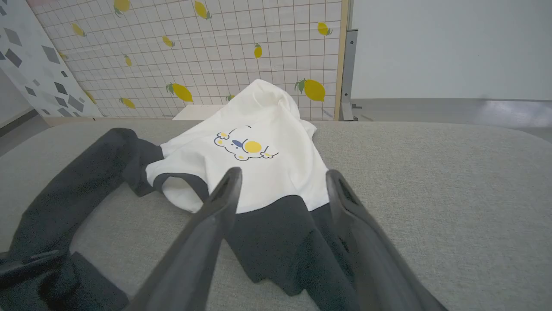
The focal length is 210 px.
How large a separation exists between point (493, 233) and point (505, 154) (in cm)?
15.1

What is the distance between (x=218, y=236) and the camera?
0.075 m

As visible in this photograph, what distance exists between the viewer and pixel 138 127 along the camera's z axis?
43.5 cm

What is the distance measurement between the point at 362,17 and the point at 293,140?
787mm

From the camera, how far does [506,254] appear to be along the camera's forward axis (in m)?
0.176

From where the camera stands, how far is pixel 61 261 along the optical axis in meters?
0.205

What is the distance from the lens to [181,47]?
0.841m

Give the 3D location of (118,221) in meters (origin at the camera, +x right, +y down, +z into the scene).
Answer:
(-0.181, 0.078, 0.241)

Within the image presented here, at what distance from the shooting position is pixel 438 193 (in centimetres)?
23.0

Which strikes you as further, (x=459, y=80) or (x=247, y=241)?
(x=459, y=80)

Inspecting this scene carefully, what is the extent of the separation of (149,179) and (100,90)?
3.812 feet

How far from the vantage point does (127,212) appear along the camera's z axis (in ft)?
0.823

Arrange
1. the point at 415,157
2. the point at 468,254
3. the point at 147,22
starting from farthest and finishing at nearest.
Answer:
the point at 147,22
the point at 415,157
the point at 468,254

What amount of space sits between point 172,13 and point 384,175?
2.941ft

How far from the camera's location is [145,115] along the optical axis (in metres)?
1.127

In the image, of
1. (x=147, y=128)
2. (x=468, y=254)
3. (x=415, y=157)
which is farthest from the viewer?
(x=147, y=128)

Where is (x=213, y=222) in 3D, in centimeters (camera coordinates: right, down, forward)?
(-2.1, 2.4, 7.4)

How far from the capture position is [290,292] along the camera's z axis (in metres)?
0.168

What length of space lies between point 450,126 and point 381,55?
66.5cm

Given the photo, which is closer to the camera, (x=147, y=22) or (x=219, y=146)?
(x=219, y=146)

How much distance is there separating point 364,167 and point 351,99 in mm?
848

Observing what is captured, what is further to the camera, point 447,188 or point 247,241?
point 447,188

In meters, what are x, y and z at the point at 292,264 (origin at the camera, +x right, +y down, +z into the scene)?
(0.015, 0.091, 0.175)
